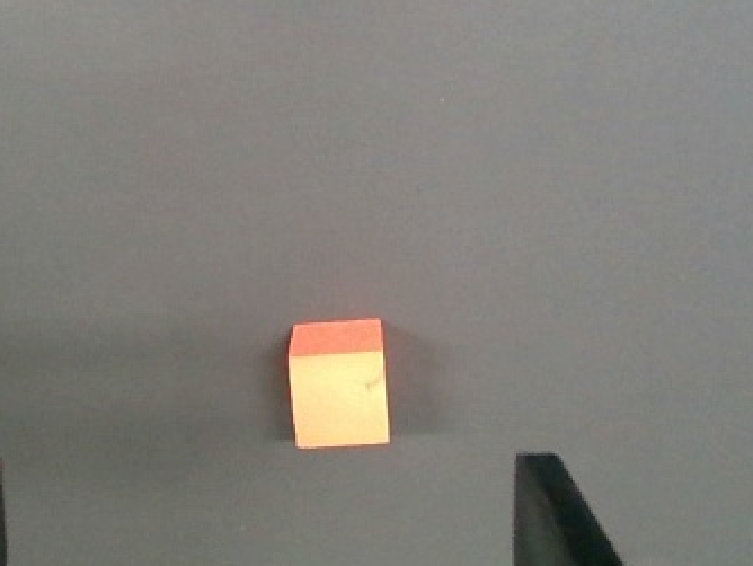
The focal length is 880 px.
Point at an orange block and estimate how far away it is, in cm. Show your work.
Pixel: (334, 359)
Edges: (334, 323), (342, 445)
Apparent size = sqrt((342 - 334)**2 + (445 - 323)**2) = 122 px
Physical size ~ 7.9 cm
Distance = focal length * physical size / apparent size = 880 * 7.9 / 122 = 57.0 cm
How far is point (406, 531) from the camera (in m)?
0.635
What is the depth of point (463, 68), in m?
0.576
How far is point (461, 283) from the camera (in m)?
0.601
